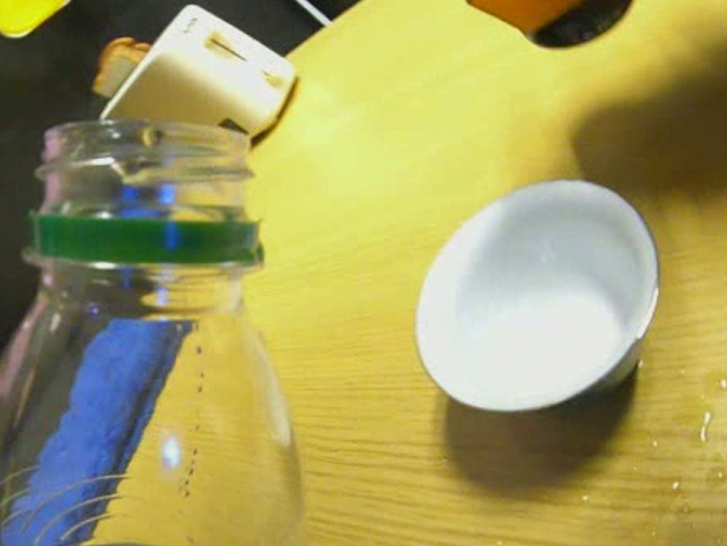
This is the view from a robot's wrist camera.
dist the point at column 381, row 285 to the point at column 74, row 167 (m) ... 0.240
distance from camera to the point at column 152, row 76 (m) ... 0.462
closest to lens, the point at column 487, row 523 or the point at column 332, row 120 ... point at column 487, row 523
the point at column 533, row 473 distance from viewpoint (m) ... 0.176
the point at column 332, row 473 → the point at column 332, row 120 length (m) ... 0.354
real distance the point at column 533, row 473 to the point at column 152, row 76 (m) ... 0.492
